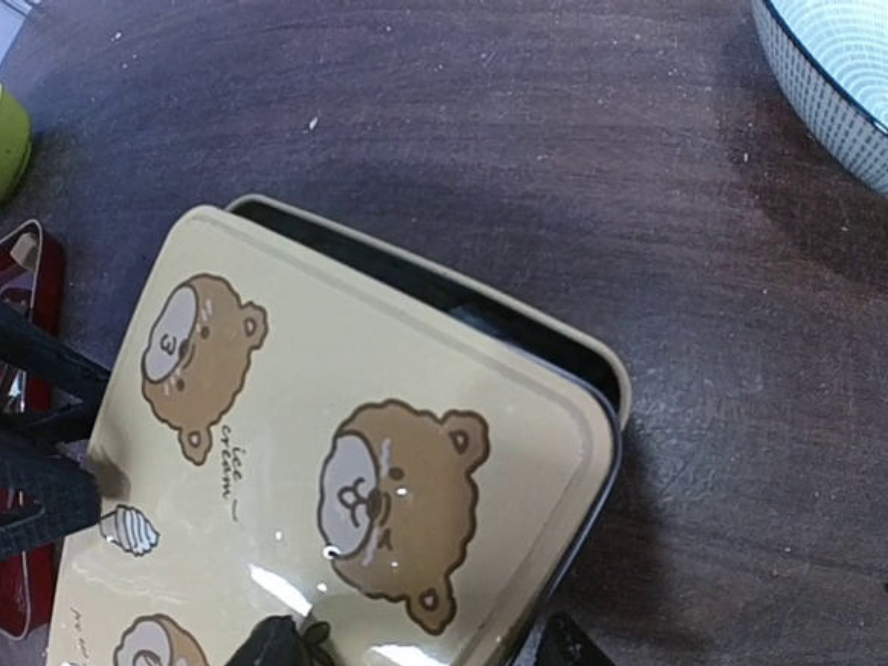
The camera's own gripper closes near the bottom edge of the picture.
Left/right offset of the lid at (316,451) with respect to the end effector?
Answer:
0.7 inches left
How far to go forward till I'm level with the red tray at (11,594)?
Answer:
3.6 inches
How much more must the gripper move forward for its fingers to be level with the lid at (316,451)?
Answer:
0.7 inches
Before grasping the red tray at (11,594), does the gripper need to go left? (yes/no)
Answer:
yes
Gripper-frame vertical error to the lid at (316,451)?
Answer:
1.3 inches up
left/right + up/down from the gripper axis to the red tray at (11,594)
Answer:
9.6 inches left, then 5.3 inches down
